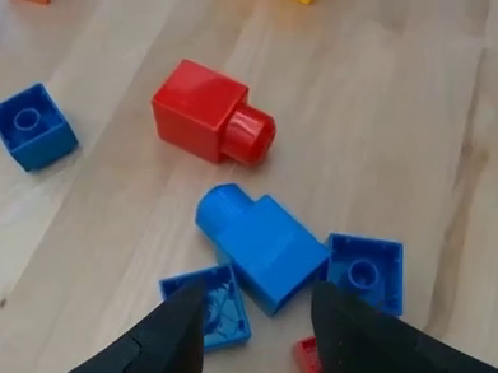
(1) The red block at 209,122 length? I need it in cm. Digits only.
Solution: 6.0
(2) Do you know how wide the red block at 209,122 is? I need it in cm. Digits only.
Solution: 4.1
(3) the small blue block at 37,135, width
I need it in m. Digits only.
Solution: 0.032
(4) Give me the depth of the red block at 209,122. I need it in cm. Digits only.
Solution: 19.3
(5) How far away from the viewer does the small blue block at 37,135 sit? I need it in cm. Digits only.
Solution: 20.9
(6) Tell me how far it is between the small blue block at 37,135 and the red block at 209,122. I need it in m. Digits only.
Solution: 0.089
